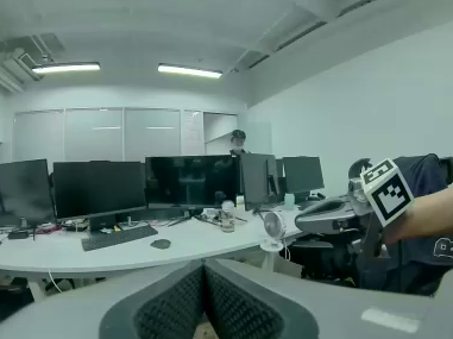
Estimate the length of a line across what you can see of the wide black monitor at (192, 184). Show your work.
Actual span ≈ 35.1 cm
Opposite edges: (191, 156), (193, 207)
Span in pixels = √((193 - 191)² + (207 - 156)²) = 51 px
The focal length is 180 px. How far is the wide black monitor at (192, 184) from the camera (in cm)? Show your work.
Distance = focal length × actual span / span in pixels = 180 × 35.1 / 51 = 123.9 cm
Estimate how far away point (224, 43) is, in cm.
305.1
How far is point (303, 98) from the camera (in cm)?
285.5
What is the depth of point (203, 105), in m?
3.963
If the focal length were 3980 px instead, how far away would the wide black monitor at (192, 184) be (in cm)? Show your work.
Distance = focal length × actual span / span in pixels = 3980 × 35.1 / 51 = 2739.2 cm
